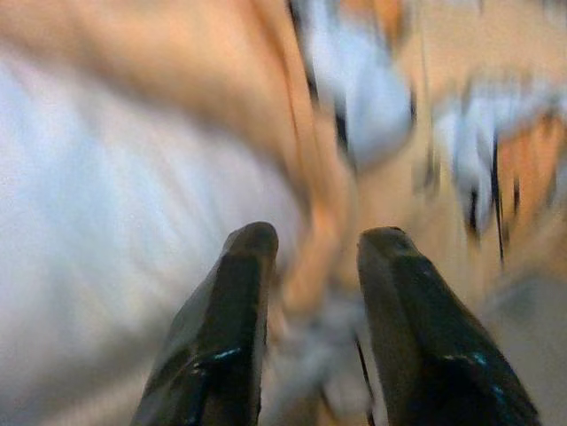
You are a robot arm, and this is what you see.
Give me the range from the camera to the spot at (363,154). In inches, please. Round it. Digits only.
7
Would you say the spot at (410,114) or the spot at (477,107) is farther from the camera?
spot at (477,107)
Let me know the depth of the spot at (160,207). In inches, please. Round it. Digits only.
7
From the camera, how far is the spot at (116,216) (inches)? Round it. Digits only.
7
